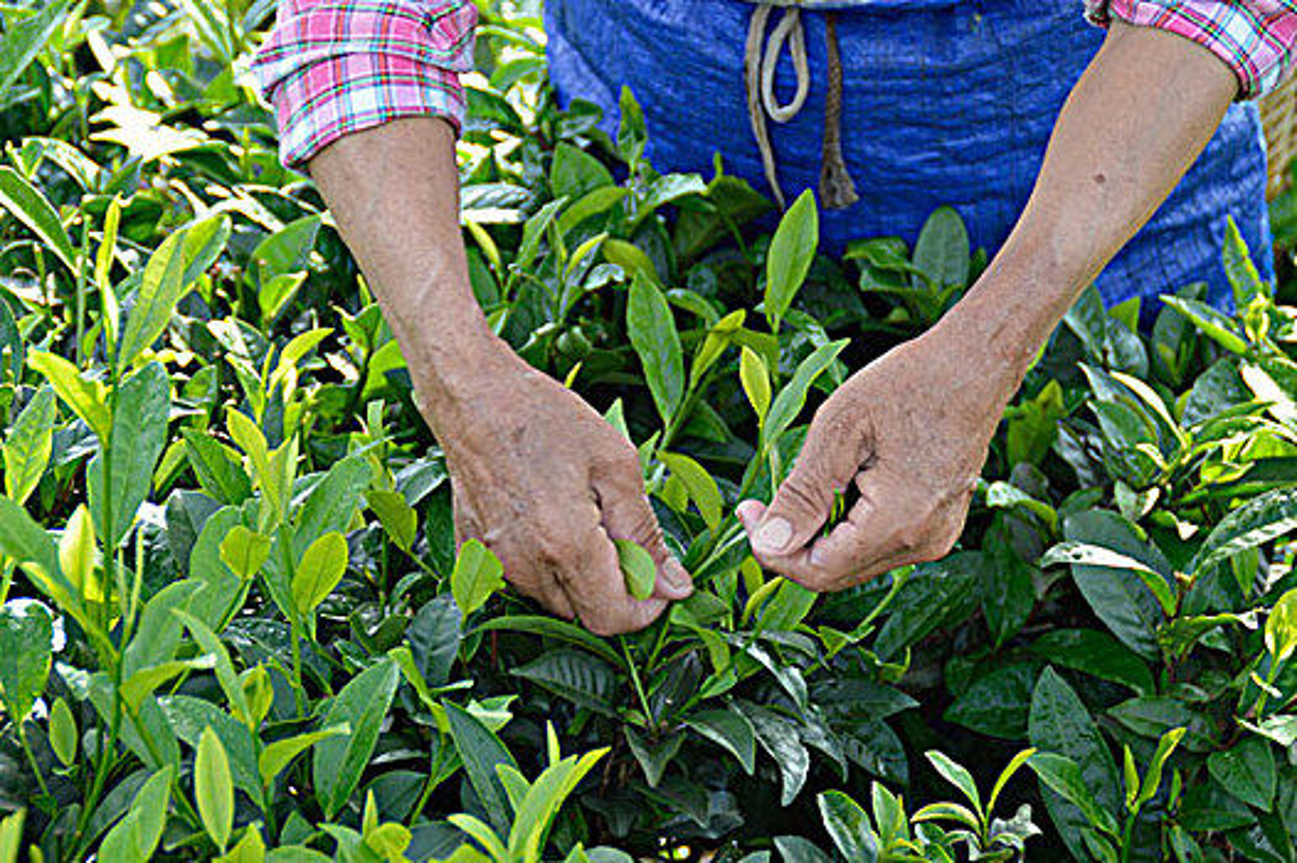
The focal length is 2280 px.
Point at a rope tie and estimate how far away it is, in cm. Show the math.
Location: (834, 129)
Edge pixels: (832, 13), (837, 208)
Size in pixels = √((837 − 832)² + (208 − 13)²) = 195 px
True size ≈ 11.5 cm
Distance from the camera = focal length × true size / size in pixels = 2280 × 11.5 / 195 = 134.5 cm
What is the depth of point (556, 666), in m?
0.992
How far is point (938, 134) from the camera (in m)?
1.341
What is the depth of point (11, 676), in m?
0.908
